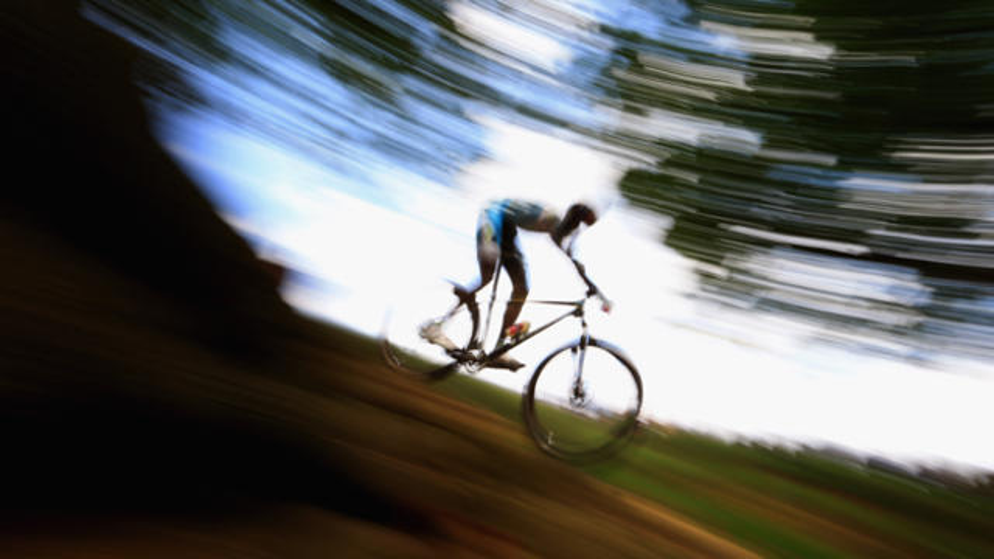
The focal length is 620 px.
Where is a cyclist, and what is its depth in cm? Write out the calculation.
Pixel: (513, 258)
Opposite edges: (452, 348), (544, 205)
Size in pixels = √((544 − 452)² + (348 − 205)²) = 170 px
Real size ≈ 93.1 cm
Depth = focal length × real size / size in pixels = 620 × 93.1 / 170 = 339.5 cm
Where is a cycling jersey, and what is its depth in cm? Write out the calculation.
Pixel: (508, 221)
Opposite edges: (477, 235), (544, 207)
Size in pixels = √((544 − 477)² + (235 − 207)²) = 73 px
Real size ≈ 39.5 cm
Depth = focal length × real size / size in pixels = 620 × 39.5 / 73 = 335.5 cm
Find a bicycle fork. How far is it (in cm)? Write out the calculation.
Pixel: (580, 370)
Opposite edges: (576, 406), (583, 320)
Size in pixels = √((583 − 576)² + (406 − 320)²) = 86 px
Real size ≈ 49.8 cm
Depth = focal length × real size / size in pixels = 620 × 49.8 / 86 = 359.0 cm
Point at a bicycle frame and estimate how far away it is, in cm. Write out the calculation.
Pixel: (547, 325)
Opposite edges: (471, 340), (601, 295)
Size in pixels = √((601 − 471)² + (340 − 295)²) = 138 px
Real size ≈ 85.8 cm
Depth = focal length × real size / size in pixels = 620 × 85.8 / 138 = 385.5 cm
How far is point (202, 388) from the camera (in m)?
1.990
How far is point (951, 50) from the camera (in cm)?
266.9
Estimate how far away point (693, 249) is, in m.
3.450
